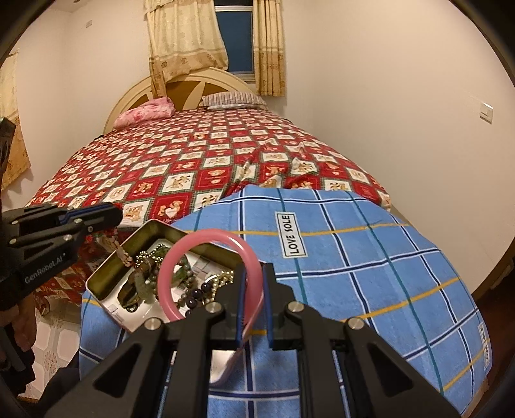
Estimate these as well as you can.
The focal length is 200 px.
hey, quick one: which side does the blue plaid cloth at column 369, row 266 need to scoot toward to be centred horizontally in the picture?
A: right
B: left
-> B
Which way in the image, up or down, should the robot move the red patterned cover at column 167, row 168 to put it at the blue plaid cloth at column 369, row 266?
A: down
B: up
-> A
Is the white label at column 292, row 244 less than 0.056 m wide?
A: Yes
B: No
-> A
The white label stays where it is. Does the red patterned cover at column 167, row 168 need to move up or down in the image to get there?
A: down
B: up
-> A
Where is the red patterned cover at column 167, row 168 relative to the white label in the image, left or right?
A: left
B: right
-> A
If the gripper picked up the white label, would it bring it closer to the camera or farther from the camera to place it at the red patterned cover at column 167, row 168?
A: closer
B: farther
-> B
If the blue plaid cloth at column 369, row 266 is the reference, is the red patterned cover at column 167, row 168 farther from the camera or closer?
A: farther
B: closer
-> A
